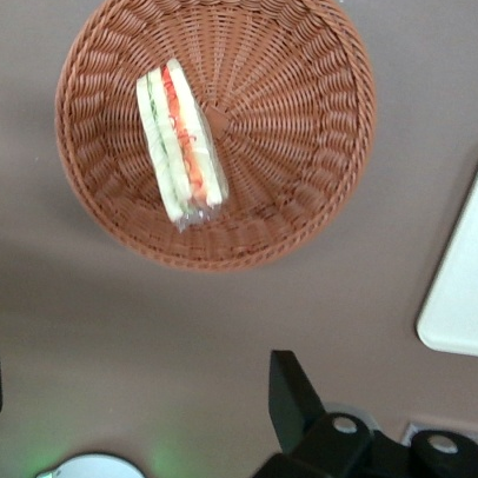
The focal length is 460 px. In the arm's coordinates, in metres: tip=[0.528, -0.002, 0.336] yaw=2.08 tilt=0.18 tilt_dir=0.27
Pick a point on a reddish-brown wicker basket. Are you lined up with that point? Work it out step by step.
Reddish-brown wicker basket: pixel (272, 57)
Spot straight below the gripper: (167, 181)
Gap right in the image ≈ 0.096 m
Gap up in the image ≈ 0.095 m
Image right, in the arm's axes = (cos(yaw), sin(yaw)) = (cos(2.08), sin(2.08)) = (-0.487, 0.873)
Image up, in the arm's axes = (-sin(yaw), cos(yaw)) = (-0.873, -0.487)
Move = gap right × image right + gap up × image up = 0.096 × (-0.487, 0.873) + 0.095 × (-0.873, -0.487) = (-0.130, 0.038) m
Target = tip + move = (0.528, -0.002) + (-0.130, 0.038) = (0.398, 0.036) m
Distance to move = √((-0.130)² + 0.038²) = 0.135 m
Lined up (within 0.02 m)? 0.135 ≥ 0.02, so no
